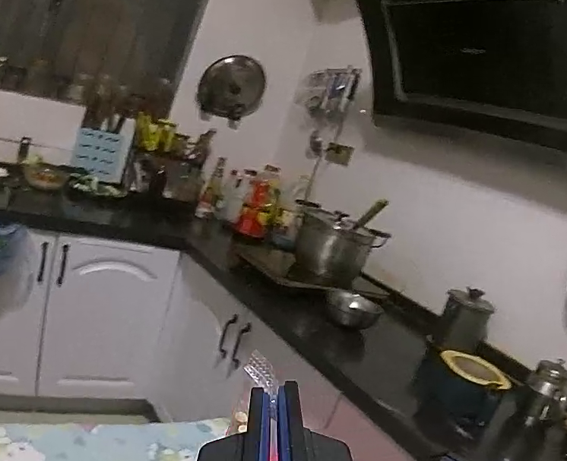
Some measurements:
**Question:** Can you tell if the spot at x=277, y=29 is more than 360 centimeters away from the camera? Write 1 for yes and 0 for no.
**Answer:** 0

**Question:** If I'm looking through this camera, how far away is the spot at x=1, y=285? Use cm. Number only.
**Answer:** 120.7

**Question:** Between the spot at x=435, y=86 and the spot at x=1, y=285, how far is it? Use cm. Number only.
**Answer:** 143.0

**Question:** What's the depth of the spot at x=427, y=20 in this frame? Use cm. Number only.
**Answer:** 124.9

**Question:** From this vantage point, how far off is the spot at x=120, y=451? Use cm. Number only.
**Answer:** 64.4

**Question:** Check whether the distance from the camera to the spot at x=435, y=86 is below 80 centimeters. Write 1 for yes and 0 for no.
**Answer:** 0

